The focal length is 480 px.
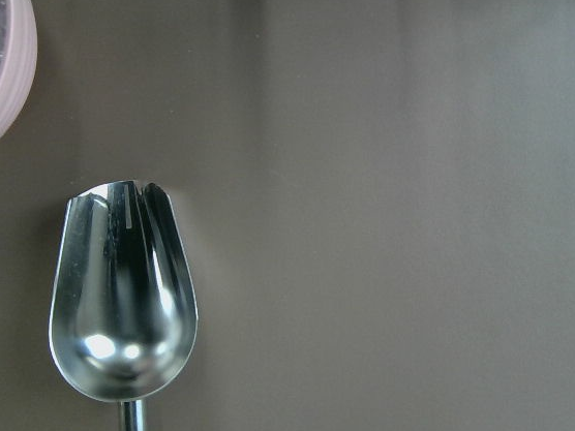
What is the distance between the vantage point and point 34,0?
352 mm

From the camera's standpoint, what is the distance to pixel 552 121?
37.2 centimetres

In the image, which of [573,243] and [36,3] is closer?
[36,3]

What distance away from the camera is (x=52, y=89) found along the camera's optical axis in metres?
0.356

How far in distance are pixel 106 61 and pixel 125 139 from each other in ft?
0.193

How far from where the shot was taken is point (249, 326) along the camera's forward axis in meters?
0.371

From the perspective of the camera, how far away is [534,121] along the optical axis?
0.371m

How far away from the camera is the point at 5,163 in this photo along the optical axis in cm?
35.7

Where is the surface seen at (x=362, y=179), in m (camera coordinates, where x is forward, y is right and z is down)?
(0.368, 0.058, -0.028)

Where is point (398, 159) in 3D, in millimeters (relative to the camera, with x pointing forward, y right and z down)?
(369, 86, -43)

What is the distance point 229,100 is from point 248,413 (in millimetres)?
242

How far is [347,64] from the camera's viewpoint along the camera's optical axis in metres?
0.363

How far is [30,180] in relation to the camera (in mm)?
359

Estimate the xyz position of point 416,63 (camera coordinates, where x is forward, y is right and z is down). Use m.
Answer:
(0.365, 0.099, -0.117)

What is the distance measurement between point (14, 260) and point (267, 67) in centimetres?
23.8

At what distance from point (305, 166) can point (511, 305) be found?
19.8 cm

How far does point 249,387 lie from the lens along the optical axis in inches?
14.73

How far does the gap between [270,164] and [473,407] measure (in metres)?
0.252
